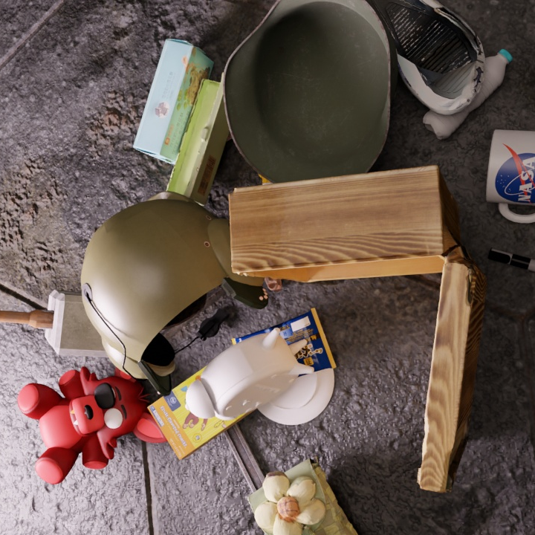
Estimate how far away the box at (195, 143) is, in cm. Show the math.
Edges: (221, 83), (183, 196)
Real size ~ 17.5 cm
Size in the image = sqrt((221 - 183)**2 + (196 - 83)**2) = 119 px
Focal length ~ 680 px
Distance = focal length * real size / size in the image = 680 * 17.5 / 119 = 100.0 cm
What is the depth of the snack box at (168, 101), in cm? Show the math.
Edges: (192, 44), (149, 156)
Real size ~ 18.1 cm
Size in the image = sqrt((192 - 149)**2 + (156 - 44)**2) = 120 px
Distance = focal length * real size / size in the image = 680 * 18.1 / 120 = 102.6 cm
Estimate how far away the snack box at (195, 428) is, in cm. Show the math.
Edges: (179, 459), (247, 412)
Real size ~ 12.2 cm
Size in the image = sqrt((247 - 179)**2 + (459 - 412)**2) = 83 px
Distance = focal length * real size / size in the image = 680 * 12.2 / 83 = 100.0 cm
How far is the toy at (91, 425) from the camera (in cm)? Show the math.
Edges: (35, 471), (160, 430)
Real size ~ 20.0 cm
Size in the image = sqrt((160 - 35)**2 + (471 - 430)**2) = 132 px
Distance = focal length * real size / size in the image = 680 * 20.0 / 132 = 103.0 cm
